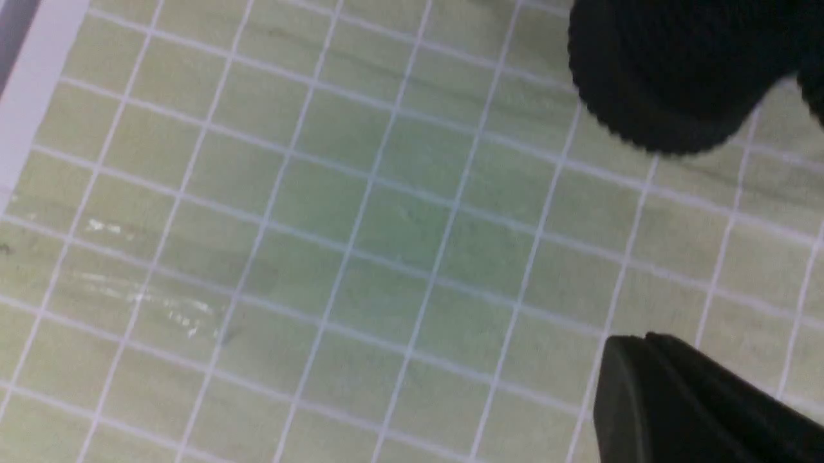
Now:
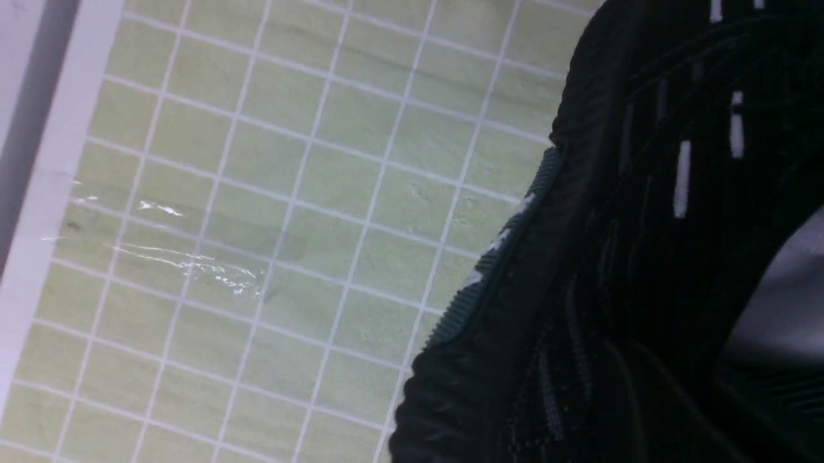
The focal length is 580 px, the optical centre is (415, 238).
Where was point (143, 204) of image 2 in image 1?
[90, 225]
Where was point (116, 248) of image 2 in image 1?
[53, 277]
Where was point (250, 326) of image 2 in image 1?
[203, 375]
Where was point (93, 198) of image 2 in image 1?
[32, 216]
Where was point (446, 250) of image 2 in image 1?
[438, 283]
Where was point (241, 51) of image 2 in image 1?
[217, 53]
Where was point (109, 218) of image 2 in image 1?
[49, 241]
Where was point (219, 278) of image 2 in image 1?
[171, 314]
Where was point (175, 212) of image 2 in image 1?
[127, 234]
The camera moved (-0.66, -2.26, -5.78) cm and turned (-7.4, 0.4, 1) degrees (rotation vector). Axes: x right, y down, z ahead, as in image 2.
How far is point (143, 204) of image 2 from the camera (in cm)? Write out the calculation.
Same point in image 1: (90, 225)
Lens distortion: small
Corrected for the turn = (90, 225) rotated by (7.4, -0.4, -1) degrees = (80, 155)
Shift in x = 80 - 143 = -63 px
Pixels from centre = 80 - 415 = -335 px
Depth = (focal length × move right - pixels from centre × move ahead) / shift = (580 × (-0.66) - (-335) × (-5.78)) / (-63) = (-382.8 - 1936.3) / (-63) = -2319.1 / (-63) = 36.8 cm
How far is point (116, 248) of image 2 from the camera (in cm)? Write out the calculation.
Same point in image 1: (53, 277)
Lens distortion: small
Corrected for the turn = (53, 277) rotated by (7.4, -0.4, -1) degrees = (48, 208)
Shift in x = 48 - 116 = -68 px
Pixels from centre = 48 - 415 = -367 px
Depth = (focal length × move right - pixels from centre × move ahead) / shift = (580 × (-0.66) - (-367) × (-5.78)) / (-68) = (-382.8 - 2121.26) / (-68) = -2504.06 / (-68) = 36.8 cm
